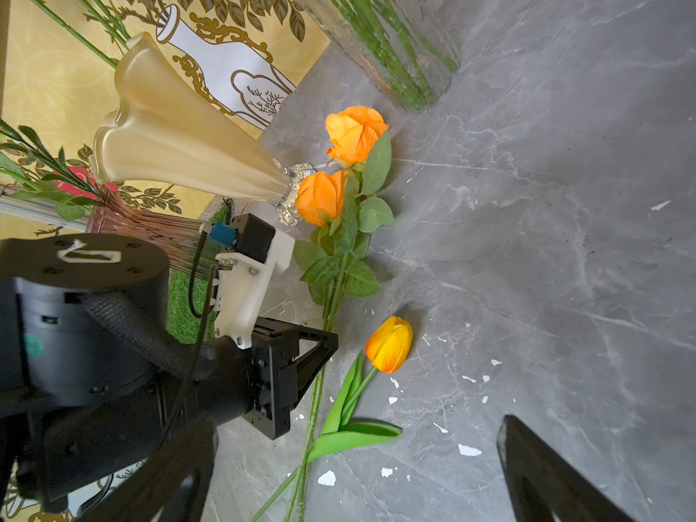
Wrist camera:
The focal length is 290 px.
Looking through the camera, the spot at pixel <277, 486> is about 0.326 meters away.
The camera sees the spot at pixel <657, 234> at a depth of 0.165 meters.
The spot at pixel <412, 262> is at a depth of 0.275 meters.
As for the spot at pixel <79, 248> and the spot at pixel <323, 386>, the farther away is the spot at pixel <323, 386>.
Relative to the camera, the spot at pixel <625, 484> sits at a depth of 0.151 meters.
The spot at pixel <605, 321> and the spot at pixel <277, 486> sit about 0.342 meters from each other.
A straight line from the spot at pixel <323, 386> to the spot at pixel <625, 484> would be 0.238 meters long.
